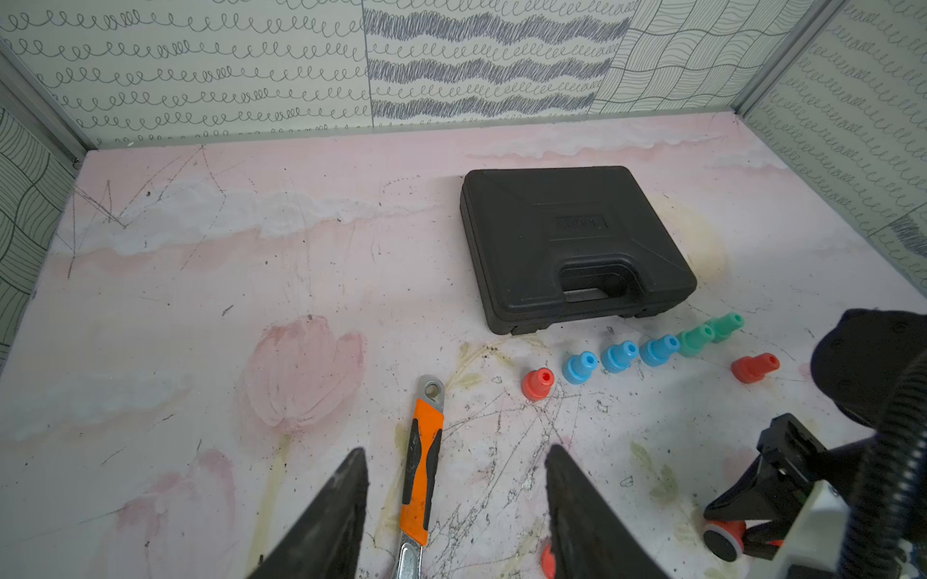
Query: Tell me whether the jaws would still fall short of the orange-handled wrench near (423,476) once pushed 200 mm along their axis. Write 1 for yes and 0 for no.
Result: 0
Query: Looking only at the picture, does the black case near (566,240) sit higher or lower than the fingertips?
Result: In the picture, the black case near (566,240) appears higher than the fingertips.
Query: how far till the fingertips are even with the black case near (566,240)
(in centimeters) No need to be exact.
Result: 27 cm from the fingertips.
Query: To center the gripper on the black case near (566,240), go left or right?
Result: I'm going with right.
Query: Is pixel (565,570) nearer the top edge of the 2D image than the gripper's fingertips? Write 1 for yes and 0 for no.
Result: 0.
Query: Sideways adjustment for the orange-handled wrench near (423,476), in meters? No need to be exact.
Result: Just about 0.03 m left.
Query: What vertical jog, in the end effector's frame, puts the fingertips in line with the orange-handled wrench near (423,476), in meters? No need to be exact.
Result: The gripper should go 0.17 m down.
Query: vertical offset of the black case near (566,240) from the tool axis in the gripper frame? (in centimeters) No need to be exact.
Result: Move 3 cm down.
